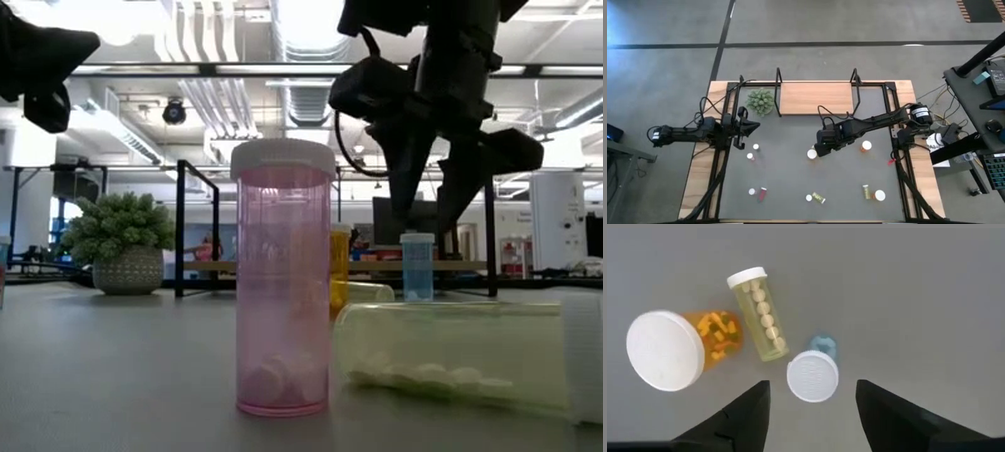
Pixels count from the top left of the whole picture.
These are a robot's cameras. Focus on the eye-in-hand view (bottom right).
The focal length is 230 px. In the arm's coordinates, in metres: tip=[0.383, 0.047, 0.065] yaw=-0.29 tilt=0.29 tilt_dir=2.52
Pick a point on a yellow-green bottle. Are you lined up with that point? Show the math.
Yellow-green bottle: at (758, 314)
Where the gripper would land: (820, 388)
Offset right in the image ≈ -0.054 m
Offset up in the image ≈ 0.032 m
Image right, in the arm's axes = (cos(yaw), sin(yaw)) = (cos(-0.29), sin(-0.29)) = (0.958, -0.286)
Image up, in the arm's axes = (-sin(yaw), cos(yaw)) = (0.286, 0.958)
Move = offset right × image right + offset up × image up = -0.054 × (0.958, -0.286) + 0.032 × (0.286, 0.958) = (-0.043, 0.046) m
New position = tip + move = (0.383, 0.047) + (-0.043, 0.046) = (0.340, 0.093) m
Distance to move = √((-0.043)² + 0.046²) = 0.063 m
Lined up (within 0.02 m)? 0.063 ≥ 0.02, so no
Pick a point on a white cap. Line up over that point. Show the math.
White cap: at (812, 374)
Where the gripper would land: (820, 388)
Offset right in the image ≈ -0.005 m
Offset up in the image ≈ 0.007 m
Image right, in the arm's axes = (cos(yaw), sin(yaw)) = (cos(-0.29), sin(-0.29)) = (0.958, -0.286)
Image up, in the arm's axes = (-sin(yaw), cos(yaw)) = (0.286, 0.958)
Move = offset right × image right + offset up × image up = -0.005 × (0.958, -0.286) + 0.007 × (0.286, 0.958) = (-0.003, 0.008) m
New position = tip + move = (0.383, 0.047) + (-0.003, 0.008) = (0.380, 0.055) m
Distance to move = √((-0.003)² + 0.008²) = 0.009 m
Lined up before the move (within 0.02 m)? 0.009 < 0.02, so yes
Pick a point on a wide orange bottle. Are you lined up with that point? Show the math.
Wide orange bottle: at (671, 349)
Where the gripper would land: (820, 388)
Offset right in the image ≈ -0.078 m
Offset up in the image ≈ 0.017 m
Image right, in the arm's axes = (cos(yaw), sin(yaw)) = (cos(-0.29), sin(-0.29)) = (0.958, -0.286)
Image up, in the arm's axes = (-sin(yaw), cos(yaw)) = (0.286, 0.958)
Move = offset right × image right + offset up × image up = -0.078 × (0.958, -0.286) + 0.017 × (0.286, 0.958) = (-0.070, 0.039) m
New position = tip + move = (0.383, 0.047) + (-0.070, 0.039) = (0.313, 0.086) m
Distance to move = √((-0.070)² + 0.039²) = 0.080 m
Lined up (within 0.02 m)? 0.080 ≥ 0.02, so no
